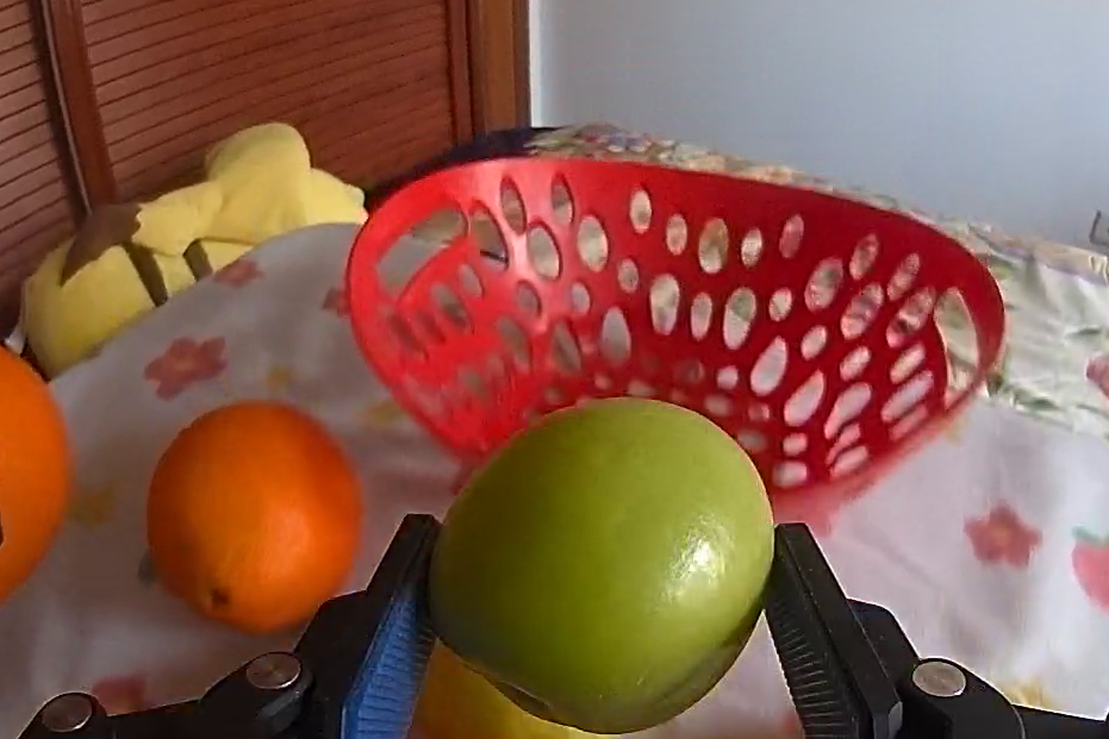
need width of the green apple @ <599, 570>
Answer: about 4.6 centimetres
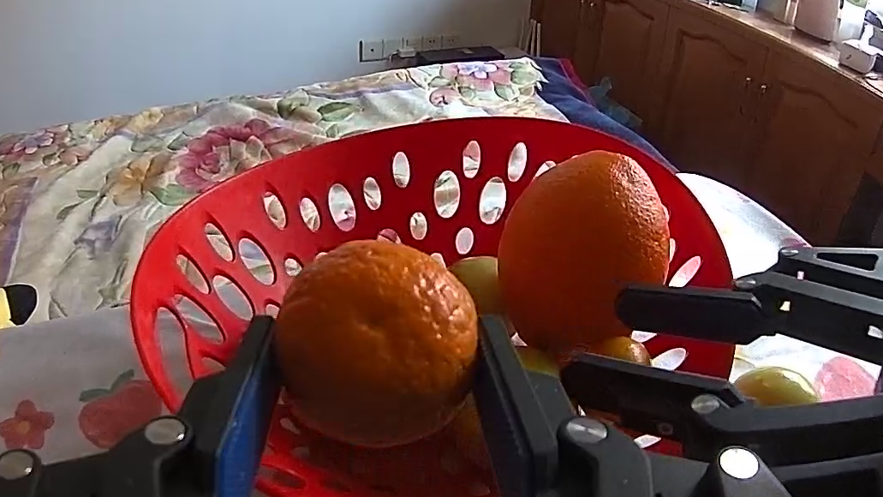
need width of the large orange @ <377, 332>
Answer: about 4.2 centimetres
